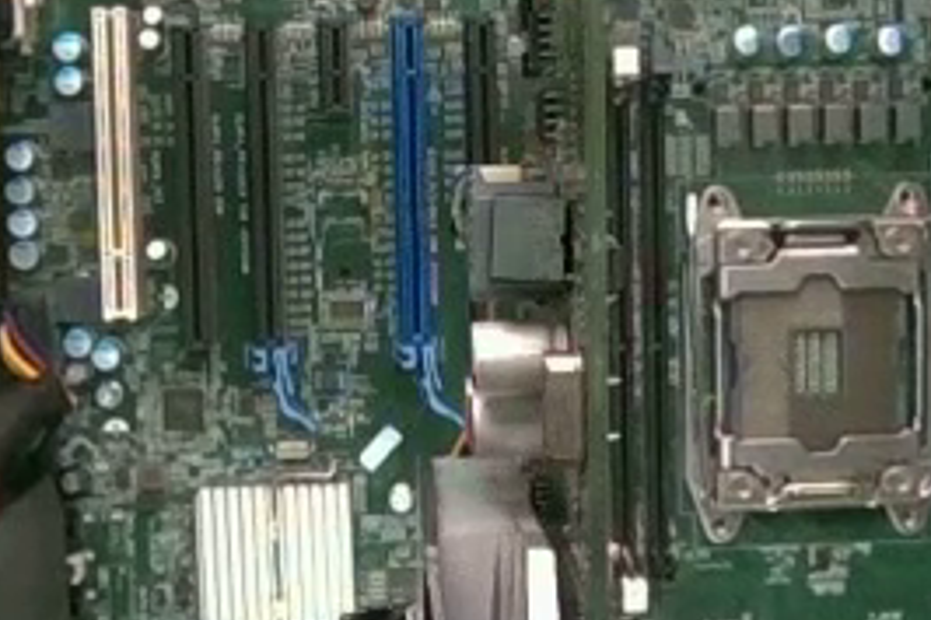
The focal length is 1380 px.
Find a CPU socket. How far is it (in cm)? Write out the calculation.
Pixel: (817, 373)
Endpoints: (811, 222), (821, 509)
Apparent size = √((821 − 811)² + (509 − 222)²) = 287 px
True size ≈ 8.3 cm
Distance from the camera = focal length × true size / apparent size = 1380 × 8.3 / 287 = 39.9 cm
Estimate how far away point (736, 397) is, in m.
0.396
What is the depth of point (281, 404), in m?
0.383
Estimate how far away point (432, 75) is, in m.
0.389
